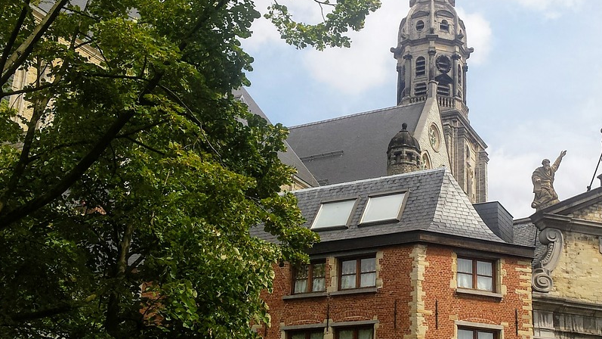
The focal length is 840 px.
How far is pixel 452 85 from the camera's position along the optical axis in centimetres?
5801

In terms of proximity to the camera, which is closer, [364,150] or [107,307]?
[107,307]

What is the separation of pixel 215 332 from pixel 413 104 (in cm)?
3830

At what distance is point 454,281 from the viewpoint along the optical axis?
19743mm

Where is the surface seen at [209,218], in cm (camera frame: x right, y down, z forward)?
(-133, 71, 1246)

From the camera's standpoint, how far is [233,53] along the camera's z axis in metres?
13.2

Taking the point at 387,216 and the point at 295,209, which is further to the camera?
the point at 387,216

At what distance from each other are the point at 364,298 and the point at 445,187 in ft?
12.4

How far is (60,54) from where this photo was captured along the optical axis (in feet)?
38.3

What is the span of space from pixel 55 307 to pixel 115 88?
3083 millimetres

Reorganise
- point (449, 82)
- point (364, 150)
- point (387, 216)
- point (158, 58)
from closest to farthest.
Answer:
point (158, 58) < point (387, 216) < point (364, 150) < point (449, 82)

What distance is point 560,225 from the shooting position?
22056 mm

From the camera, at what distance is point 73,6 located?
11.7m

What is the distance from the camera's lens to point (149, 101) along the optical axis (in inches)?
459

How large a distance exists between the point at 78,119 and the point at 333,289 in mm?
10005

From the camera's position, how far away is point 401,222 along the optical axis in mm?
21005

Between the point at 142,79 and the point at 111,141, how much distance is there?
3.15 ft

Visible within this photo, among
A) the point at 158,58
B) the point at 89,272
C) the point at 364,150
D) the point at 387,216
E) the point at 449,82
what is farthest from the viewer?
the point at 449,82

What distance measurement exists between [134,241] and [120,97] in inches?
195

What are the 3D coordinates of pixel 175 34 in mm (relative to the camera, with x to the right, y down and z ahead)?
(-1787, -1930, 12354)

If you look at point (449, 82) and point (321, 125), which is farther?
point (449, 82)

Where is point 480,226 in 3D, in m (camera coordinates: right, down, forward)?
(4.49, 1.42, 20.80)

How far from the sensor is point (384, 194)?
2246 centimetres
